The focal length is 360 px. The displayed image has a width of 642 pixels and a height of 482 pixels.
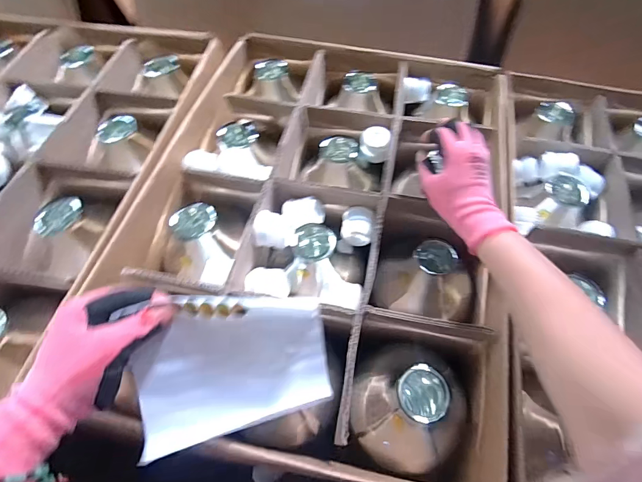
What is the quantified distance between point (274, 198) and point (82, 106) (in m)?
0.33

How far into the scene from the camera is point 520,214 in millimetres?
471

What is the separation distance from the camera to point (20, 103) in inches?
22.28

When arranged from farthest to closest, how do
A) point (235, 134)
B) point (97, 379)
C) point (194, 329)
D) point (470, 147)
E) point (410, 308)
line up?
point (235, 134) > point (410, 308) > point (470, 147) > point (194, 329) > point (97, 379)

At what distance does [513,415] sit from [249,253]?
1.056ft

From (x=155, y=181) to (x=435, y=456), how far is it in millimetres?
463

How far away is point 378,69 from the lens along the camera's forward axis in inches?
22.41

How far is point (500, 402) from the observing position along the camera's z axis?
0.34 metres

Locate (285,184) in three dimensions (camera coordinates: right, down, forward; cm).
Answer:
(-4.4, -7.4, 46.8)

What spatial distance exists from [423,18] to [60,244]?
69.9cm

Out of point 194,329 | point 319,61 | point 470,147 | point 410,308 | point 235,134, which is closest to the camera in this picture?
point 194,329

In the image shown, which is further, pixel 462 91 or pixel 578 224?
pixel 462 91

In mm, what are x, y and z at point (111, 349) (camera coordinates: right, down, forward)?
(-151, 78, 277)

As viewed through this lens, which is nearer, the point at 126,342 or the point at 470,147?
the point at 126,342

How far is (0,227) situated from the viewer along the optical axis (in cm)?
47.2

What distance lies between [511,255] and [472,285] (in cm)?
15.7

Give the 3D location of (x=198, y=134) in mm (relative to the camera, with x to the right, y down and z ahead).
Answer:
(-184, -164, 553)

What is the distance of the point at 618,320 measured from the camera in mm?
412

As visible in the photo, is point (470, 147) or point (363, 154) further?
point (363, 154)

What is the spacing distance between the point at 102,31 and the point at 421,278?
0.69 m

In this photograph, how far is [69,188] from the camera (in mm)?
547

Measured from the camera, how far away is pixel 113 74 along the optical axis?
590 millimetres

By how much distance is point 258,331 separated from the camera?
32.1 cm
